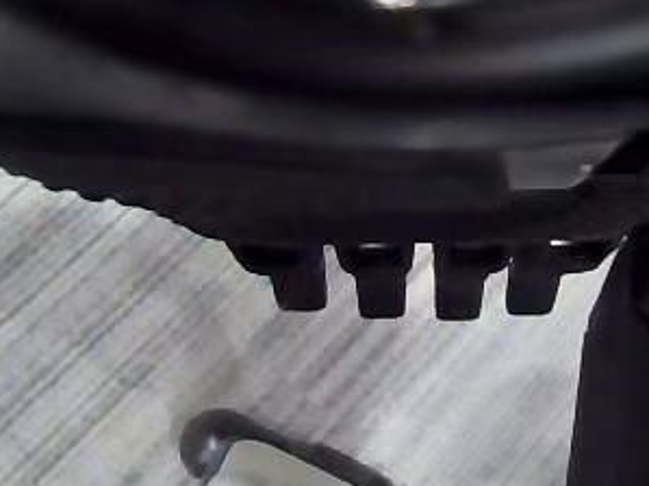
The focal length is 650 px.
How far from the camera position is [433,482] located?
0.537m

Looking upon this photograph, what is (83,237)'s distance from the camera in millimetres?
564

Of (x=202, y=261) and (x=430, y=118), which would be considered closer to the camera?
(x=430, y=118)

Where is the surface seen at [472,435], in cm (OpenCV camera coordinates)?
(12.9, 16.9, 54.4)

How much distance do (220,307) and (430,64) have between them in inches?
20.44

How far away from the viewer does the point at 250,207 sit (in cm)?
7.8

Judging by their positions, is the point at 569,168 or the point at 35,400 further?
the point at 35,400

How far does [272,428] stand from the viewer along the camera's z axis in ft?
1.776

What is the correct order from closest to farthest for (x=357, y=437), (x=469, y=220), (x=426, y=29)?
(x=426, y=29)
(x=469, y=220)
(x=357, y=437)

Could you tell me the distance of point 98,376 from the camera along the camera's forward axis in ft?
1.796

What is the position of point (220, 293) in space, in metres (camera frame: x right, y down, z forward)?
(-0.086, 0.044, 0.558)

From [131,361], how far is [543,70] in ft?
1.775

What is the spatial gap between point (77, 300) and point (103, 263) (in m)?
0.036

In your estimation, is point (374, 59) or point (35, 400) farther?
point (35, 400)

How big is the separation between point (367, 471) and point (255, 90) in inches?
20.75

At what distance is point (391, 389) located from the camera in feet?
1.796

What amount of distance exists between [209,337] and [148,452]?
10.7 cm

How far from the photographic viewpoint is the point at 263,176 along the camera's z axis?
65 millimetres

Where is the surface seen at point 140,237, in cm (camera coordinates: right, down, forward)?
(-14.8, -0.1, 56.4)

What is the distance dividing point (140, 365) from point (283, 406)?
120 millimetres

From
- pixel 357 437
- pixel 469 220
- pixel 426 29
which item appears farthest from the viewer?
pixel 357 437

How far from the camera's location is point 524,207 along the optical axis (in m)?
0.070

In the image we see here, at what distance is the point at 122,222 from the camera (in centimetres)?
56.6
